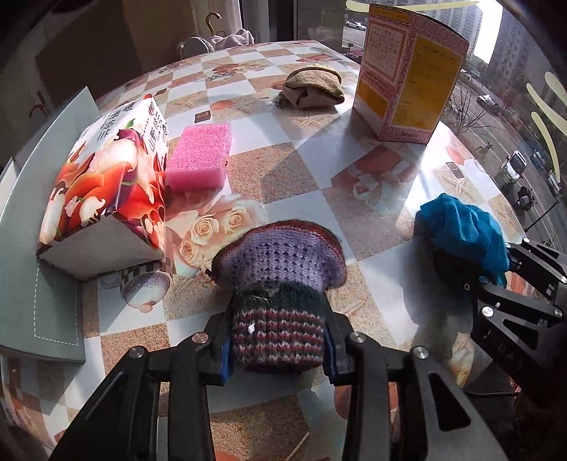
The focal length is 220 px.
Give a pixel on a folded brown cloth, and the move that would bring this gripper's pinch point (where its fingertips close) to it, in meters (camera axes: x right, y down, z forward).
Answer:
(314, 87), offset (0.042, -0.213, 0.072)

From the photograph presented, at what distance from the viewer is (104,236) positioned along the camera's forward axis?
97 mm

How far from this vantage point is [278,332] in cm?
7.2

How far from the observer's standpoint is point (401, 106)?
6.09 inches

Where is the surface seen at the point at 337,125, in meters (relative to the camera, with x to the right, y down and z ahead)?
(0.065, -0.127, 0.207)

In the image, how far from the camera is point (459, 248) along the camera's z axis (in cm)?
10.3

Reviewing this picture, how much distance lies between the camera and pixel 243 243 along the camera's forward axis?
0.102 m

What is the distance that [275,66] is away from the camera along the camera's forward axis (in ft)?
0.990

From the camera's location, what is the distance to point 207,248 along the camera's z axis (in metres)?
0.144

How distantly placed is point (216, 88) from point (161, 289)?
294mm

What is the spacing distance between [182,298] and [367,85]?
0.266 m

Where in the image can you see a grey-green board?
[35, 227]

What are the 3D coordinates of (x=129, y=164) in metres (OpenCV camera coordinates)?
(-0.091, -0.048, 0.105)

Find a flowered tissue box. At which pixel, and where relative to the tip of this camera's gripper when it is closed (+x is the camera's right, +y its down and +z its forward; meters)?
(106, 184), offset (-0.096, -0.067, -0.039)

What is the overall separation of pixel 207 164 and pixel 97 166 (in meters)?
0.083

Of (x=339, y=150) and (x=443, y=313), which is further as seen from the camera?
(x=339, y=150)

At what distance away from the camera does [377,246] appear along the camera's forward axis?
14.2cm

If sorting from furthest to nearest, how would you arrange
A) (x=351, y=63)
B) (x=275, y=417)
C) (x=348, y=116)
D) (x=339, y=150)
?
(x=351, y=63), (x=348, y=116), (x=339, y=150), (x=275, y=417)

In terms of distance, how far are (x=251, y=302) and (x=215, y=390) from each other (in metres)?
0.070

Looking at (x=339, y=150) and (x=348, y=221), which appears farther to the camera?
(x=339, y=150)

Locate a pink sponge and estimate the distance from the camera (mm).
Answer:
(200,156), 156 mm
